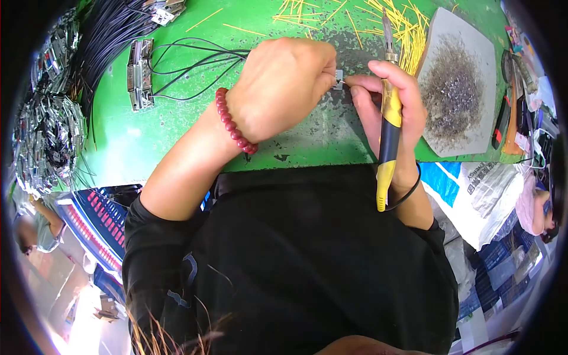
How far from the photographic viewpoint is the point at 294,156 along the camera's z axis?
0.24 m

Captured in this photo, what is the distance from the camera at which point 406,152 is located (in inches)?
6.17

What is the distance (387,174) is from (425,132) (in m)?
0.13

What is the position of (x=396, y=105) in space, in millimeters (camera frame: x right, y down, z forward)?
(95, -66, 127)

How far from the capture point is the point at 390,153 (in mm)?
149

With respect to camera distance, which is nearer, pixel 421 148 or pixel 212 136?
pixel 212 136

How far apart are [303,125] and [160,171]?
17.6 centimetres

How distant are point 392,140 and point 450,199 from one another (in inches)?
23.97

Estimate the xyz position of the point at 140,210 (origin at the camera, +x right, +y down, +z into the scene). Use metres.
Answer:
(-0.181, 0.036, 0.168)

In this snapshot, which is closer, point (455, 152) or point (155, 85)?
point (155, 85)

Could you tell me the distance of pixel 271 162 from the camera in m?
0.24

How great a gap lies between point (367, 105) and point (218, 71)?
0.17 meters

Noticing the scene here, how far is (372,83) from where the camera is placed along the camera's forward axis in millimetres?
146

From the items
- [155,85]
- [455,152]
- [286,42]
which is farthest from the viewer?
[455,152]

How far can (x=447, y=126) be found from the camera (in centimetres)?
19.3

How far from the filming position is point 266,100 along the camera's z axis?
0.12 metres

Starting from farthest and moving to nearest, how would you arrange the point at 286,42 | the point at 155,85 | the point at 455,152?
the point at 455,152 > the point at 155,85 > the point at 286,42

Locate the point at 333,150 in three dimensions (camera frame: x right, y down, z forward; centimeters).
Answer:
(6.2, -4.1, 23.5)

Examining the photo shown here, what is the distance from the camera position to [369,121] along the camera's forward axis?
0.534 ft

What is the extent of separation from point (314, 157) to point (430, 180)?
0.67m

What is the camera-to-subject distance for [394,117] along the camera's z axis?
0.13 m

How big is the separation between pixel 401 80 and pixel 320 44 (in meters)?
0.07
